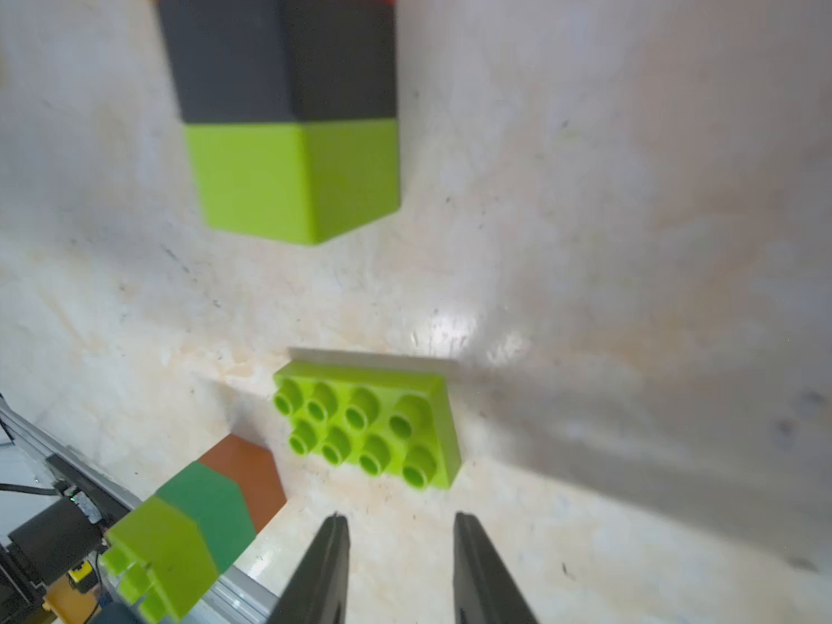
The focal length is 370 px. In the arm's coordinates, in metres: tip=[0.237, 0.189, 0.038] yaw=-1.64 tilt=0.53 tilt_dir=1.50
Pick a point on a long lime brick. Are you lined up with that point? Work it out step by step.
Long lime brick: at (289, 180)
Spot straight below the gripper: (433, 478)
Gap right in the image ≈ -0.020 m
Gap up in the image ≈ 0.078 m
Image right, in the arm's axes = (cos(yaw), sin(yaw)) = (cos(-1.64), sin(-1.64)) = (-0.069, -0.998)
Image up, in the arm's axes = (-sin(yaw), cos(yaw)) = (0.998, -0.069)
Move = gap right × image right + gap up × image up = -0.020 × (-0.069, -0.998) + 0.078 × (0.998, -0.069) = (0.079, 0.015) m
Target = tip + move = (0.237, 0.189) + (0.079, 0.015) = (0.316, 0.204) m
Length of the move = √(0.079² + 0.015²) = 0.080 m
Lined up (within 0.02 m)? 0.080 ≥ 0.02, so no
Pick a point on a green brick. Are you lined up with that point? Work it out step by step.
Green brick: at (371, 419)
Spot straight below the gripper: (433, 478)
Gap right in the image ≈ -0.020 m
Gap up in the image ≈ 0.013 m
Image right, in the arm's axes = (cos(yaw), sin(yaw)) = (cos(-1.64), sin(-1.64)) = (-0.069, -0.998)
Image up, in the arm's axes = (-sin(yaw), cos(yaw)) = (0.998, -0.069)
Move = gap right × image right + gap up × image up = -0.020 × (-0.069, -0.998) + 0.013 × (0.998, -0.069) = (0.014, 0.019) m
Target = tip + move = (0.237, 0.189) + (0.014, 0.019) = (0.251, 0.208) m
Length of the move = √(0.014² + 0.019²) = 0.024 m
Lined up (within 0.02 m)? 0.024 ≥ 0.02, so no
